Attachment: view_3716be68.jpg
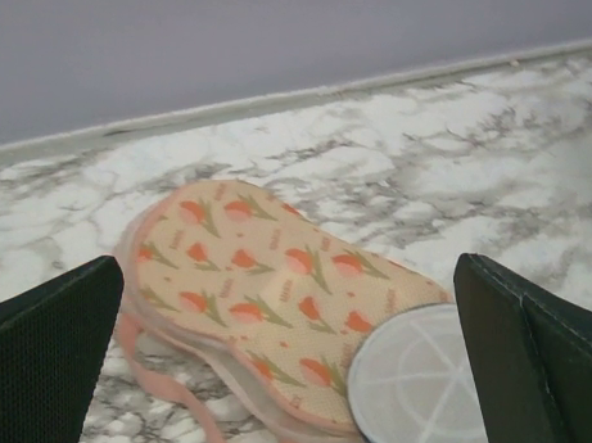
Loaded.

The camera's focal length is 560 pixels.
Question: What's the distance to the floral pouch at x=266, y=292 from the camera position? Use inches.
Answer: 18.8

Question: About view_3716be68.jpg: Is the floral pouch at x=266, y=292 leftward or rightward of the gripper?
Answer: left

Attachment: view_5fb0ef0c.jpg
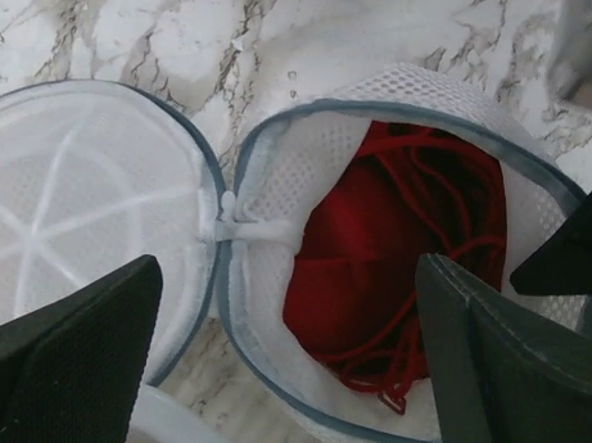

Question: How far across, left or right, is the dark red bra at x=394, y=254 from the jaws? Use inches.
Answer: right 1.9

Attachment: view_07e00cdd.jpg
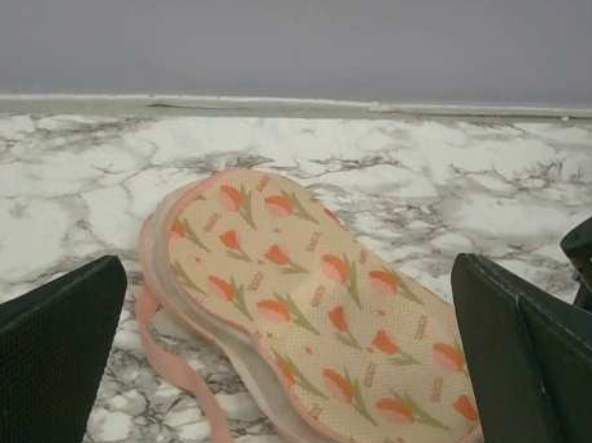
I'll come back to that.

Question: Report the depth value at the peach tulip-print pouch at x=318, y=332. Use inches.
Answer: 17.2

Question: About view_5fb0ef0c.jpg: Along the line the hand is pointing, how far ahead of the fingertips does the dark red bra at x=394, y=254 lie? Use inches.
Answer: 3.1

